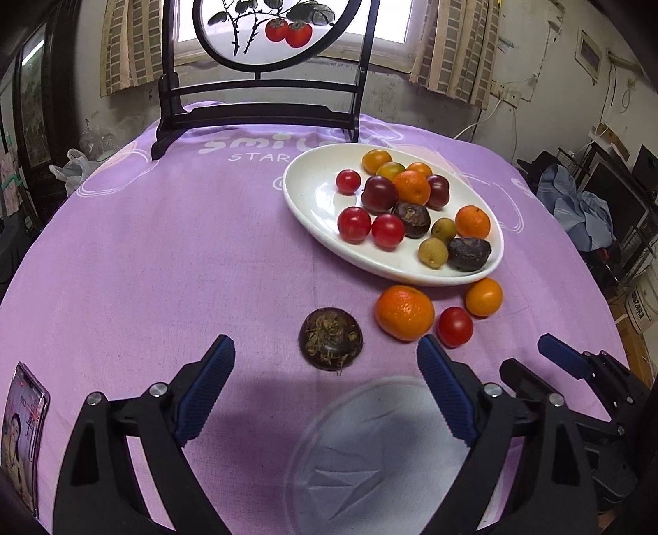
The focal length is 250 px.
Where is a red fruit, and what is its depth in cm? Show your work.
Location: (355, 223)
Edge pixels: (354, 206), (354, 243)
Size in the image = 243 - 206 = 37 px
Actual size ≈ 3.2 cm
Depth = focal length × actual size / size in the image = 250 × 3.2 / 37 = 21.6 cm
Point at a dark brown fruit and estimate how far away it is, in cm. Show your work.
Location: (330, 338)
Edge pixels: (305, 318), (354, 359)
Size in the image = √((354 - 305)² + (359 - 318)²) = 64 px
Actual size ≈ 4.1 cm
Depth = focal length × actual size / size in the image = 250 × 4.1 / 64 = 16.0 cm
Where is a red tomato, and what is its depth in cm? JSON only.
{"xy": [455, 324], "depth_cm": 17.0}
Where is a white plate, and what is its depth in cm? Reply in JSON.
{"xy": [313, 199], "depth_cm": 26.9}
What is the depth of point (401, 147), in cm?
40.4
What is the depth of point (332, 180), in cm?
30.1
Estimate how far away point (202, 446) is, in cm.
11.5
